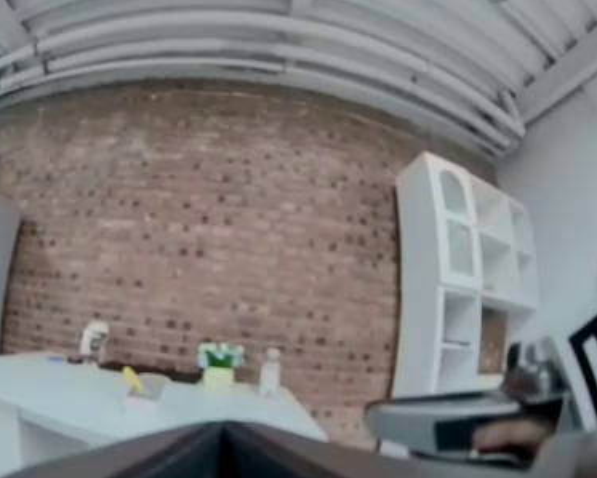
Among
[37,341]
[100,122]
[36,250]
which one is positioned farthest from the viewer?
[100,122]

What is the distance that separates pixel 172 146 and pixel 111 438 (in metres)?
1.328

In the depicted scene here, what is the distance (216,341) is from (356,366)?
0.685 metres

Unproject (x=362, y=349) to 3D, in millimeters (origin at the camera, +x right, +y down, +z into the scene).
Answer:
(336, 516, 1131)

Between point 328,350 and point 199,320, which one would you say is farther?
point 328,350

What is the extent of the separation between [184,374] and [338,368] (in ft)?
2.335

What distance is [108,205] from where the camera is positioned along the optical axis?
0.973 meters

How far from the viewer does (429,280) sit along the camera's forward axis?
42.49 inches

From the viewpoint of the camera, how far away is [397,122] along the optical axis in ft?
5.785

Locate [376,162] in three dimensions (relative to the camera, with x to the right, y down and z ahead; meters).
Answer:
(0.478, -0.465, 1.540)

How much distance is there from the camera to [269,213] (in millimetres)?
1204

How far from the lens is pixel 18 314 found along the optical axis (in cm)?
63.2

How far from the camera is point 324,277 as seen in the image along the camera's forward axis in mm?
1181

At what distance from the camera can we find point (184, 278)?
0.974 m

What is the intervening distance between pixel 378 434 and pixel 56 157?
1.764m

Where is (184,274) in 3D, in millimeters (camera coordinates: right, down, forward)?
(-497, 143, 981)

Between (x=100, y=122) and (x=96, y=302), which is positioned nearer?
(x=96, y=302)

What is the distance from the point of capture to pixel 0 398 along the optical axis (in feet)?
0.627

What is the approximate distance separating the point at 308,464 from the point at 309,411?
3.782ft

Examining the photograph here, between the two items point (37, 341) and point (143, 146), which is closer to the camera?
point (37, 341)

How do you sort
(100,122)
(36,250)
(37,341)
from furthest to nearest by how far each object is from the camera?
(100,122)
(36,250)
(37,341)

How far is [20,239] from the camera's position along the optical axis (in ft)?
2.478

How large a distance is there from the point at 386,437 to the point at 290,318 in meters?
0.968
